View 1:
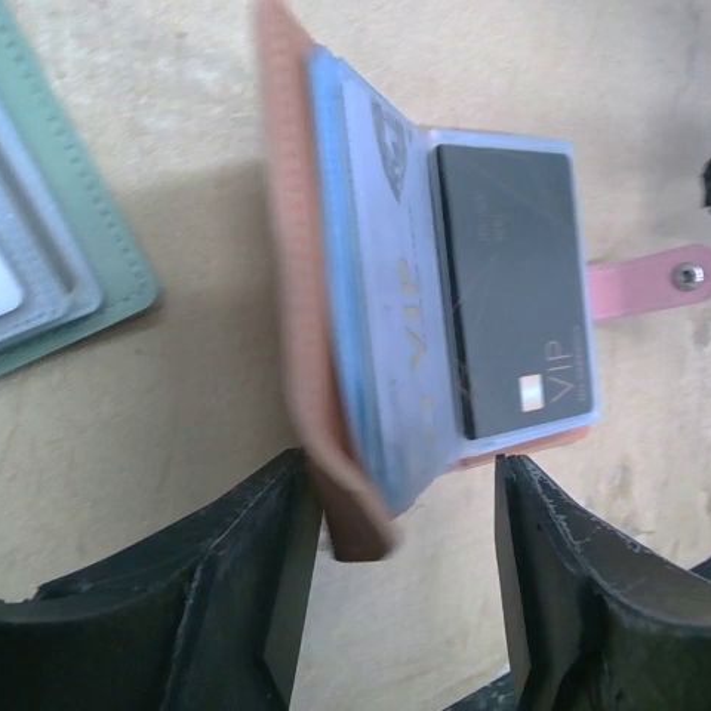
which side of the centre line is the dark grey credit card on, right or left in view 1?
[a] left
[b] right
[b]
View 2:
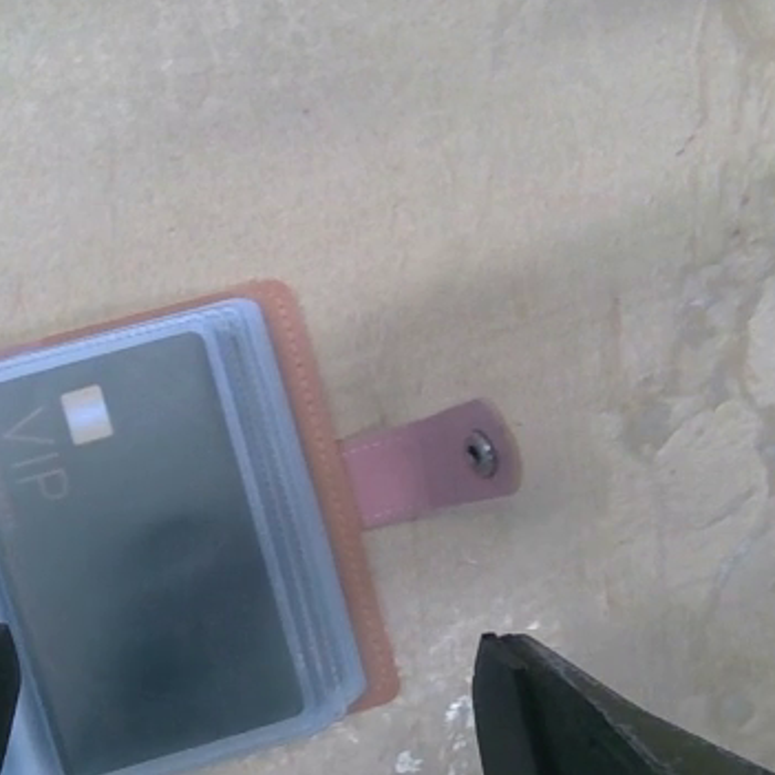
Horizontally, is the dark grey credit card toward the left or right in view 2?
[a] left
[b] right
[a]
